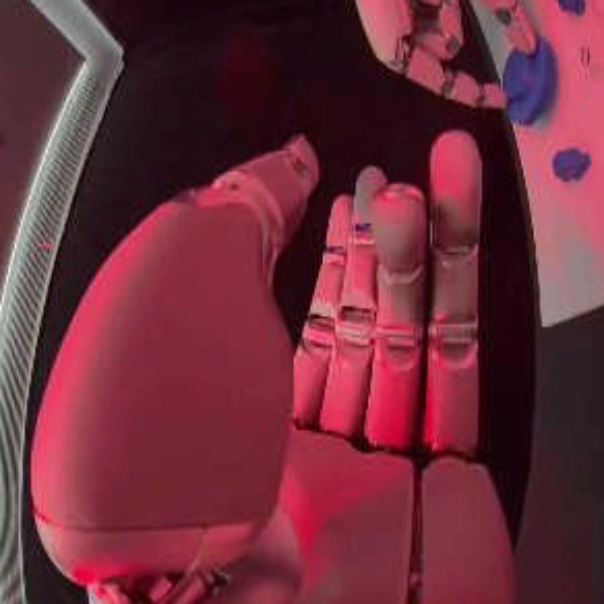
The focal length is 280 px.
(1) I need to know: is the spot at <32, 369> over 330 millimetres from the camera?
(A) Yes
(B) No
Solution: A
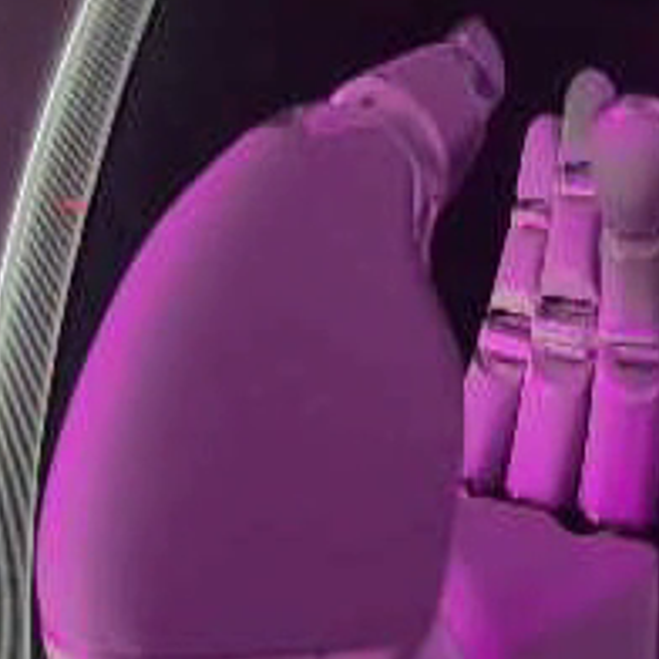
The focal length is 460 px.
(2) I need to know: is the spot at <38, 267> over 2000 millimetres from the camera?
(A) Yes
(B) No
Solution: B
